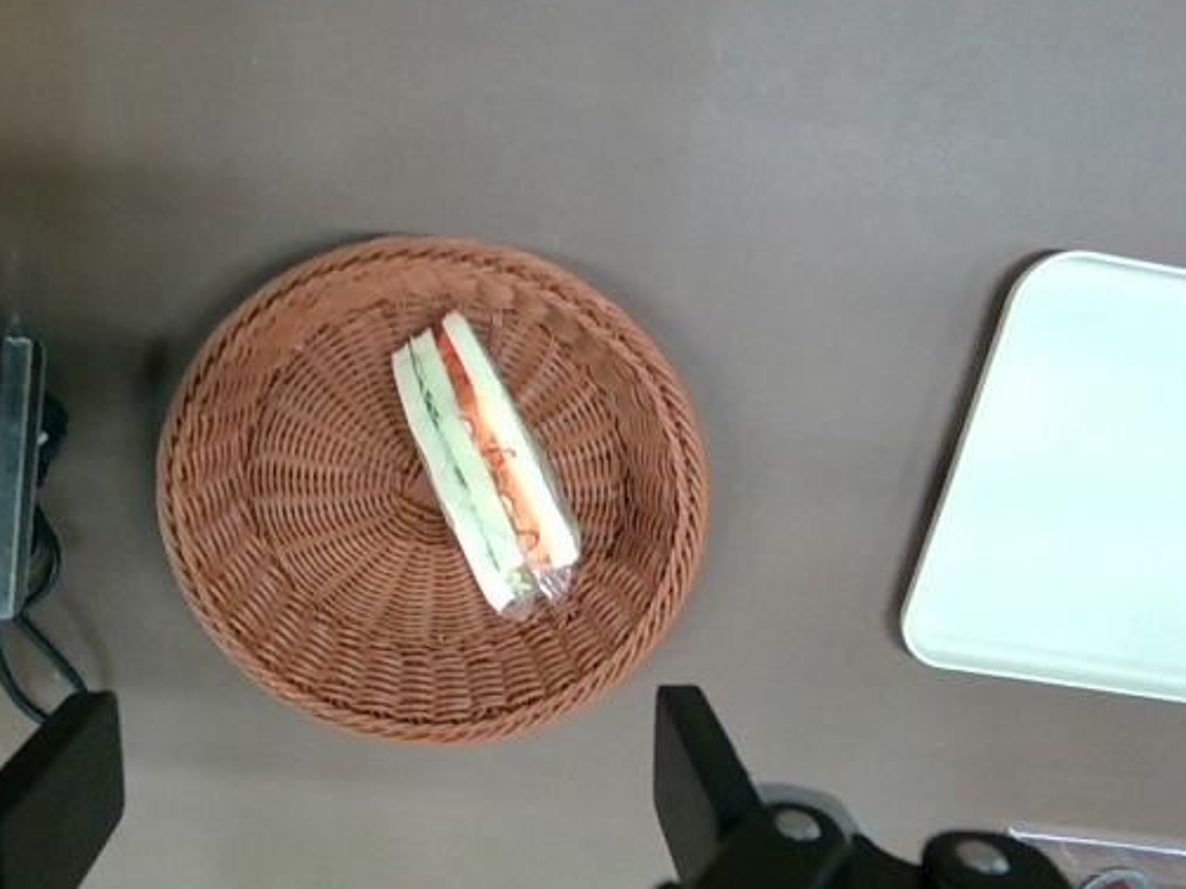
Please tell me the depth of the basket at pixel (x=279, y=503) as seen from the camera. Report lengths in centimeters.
53.3 cm
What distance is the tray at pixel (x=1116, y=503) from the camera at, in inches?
21.7 in
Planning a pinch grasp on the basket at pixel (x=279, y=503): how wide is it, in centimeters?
29.1 cm
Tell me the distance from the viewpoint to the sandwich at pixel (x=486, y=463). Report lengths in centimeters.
44.2 cm
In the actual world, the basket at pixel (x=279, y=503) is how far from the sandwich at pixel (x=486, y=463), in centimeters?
15.6 cm
